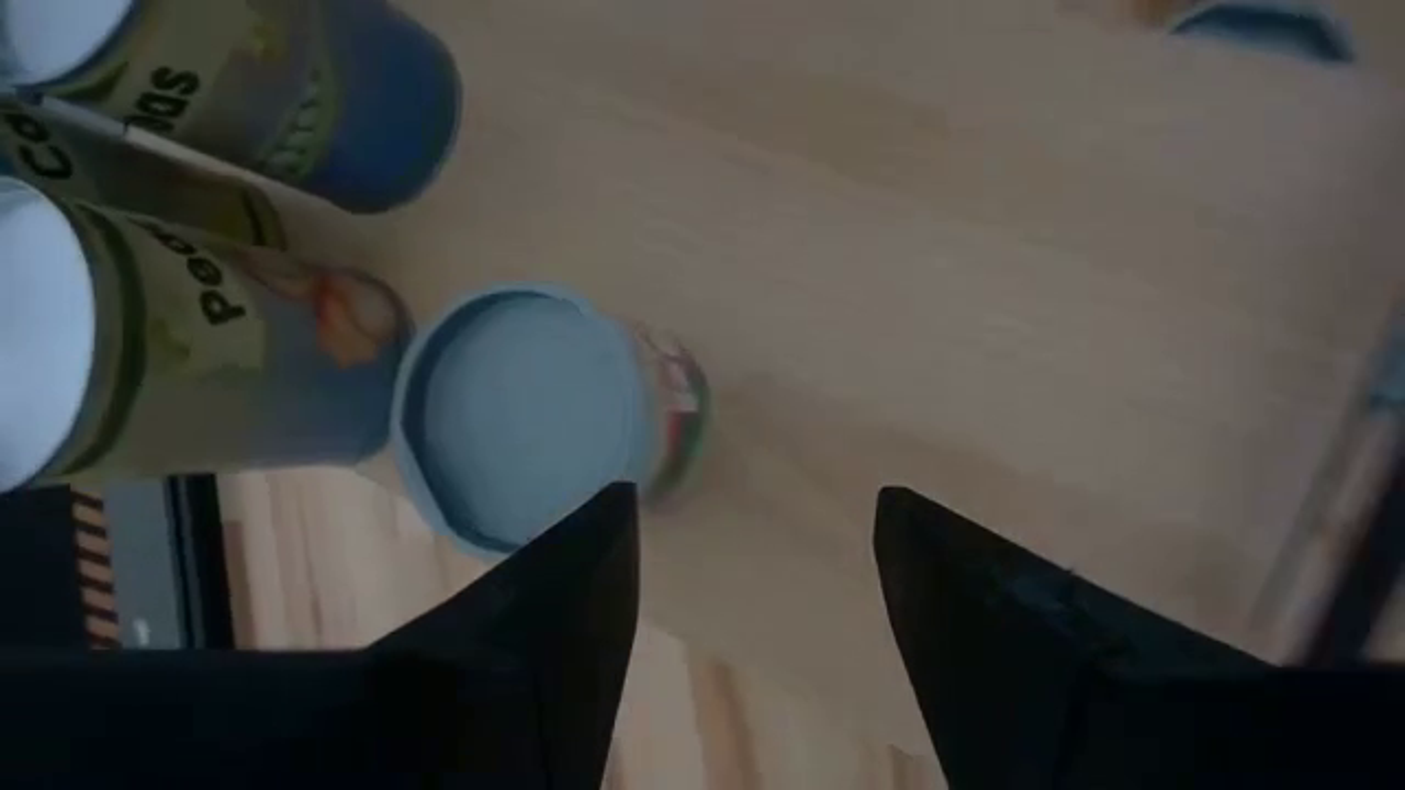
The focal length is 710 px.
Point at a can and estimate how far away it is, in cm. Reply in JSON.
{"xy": [299, 86], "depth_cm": 17.9}
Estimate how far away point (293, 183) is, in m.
0.21
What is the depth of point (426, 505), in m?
0.16
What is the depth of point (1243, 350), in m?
0.17
